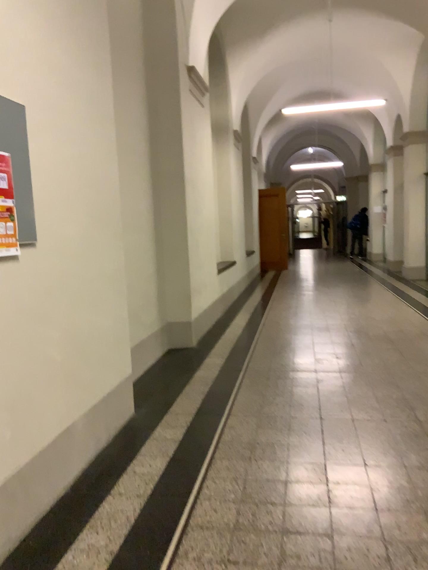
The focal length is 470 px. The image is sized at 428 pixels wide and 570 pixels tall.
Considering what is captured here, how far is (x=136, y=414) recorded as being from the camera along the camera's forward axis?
10.8ft

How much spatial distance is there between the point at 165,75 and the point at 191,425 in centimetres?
348

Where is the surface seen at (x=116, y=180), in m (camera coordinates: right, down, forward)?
(-0.62, -0.63, 3.04)

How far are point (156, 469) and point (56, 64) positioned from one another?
211 centimetres

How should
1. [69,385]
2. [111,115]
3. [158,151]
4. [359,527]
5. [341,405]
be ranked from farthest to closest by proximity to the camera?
[158,151] > [341,405] > [111,115] > [69,385] > [359,527]

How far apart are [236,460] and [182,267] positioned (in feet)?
8.79

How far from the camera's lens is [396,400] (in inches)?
132

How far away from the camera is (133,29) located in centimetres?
405

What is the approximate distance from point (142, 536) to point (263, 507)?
55 cm

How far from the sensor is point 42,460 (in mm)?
2117

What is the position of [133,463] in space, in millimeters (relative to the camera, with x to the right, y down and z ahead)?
(-433, 1009, 2586)

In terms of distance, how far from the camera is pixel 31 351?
80.7 inches

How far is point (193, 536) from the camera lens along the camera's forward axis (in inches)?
76.5

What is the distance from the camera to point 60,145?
2322mm

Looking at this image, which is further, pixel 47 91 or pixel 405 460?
pixel 405 460

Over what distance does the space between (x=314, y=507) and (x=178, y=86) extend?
4.18 metres

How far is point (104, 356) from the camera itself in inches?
111

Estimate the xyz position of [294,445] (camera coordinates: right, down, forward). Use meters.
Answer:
(0.47, 0.96, 2.72)

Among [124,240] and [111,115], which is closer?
[111,115]

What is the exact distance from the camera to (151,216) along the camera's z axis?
4.84 meters

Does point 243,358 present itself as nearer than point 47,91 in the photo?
No

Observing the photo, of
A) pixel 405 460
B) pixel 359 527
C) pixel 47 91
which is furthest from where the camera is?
pixel 405 460

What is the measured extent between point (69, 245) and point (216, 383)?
6.38 feet
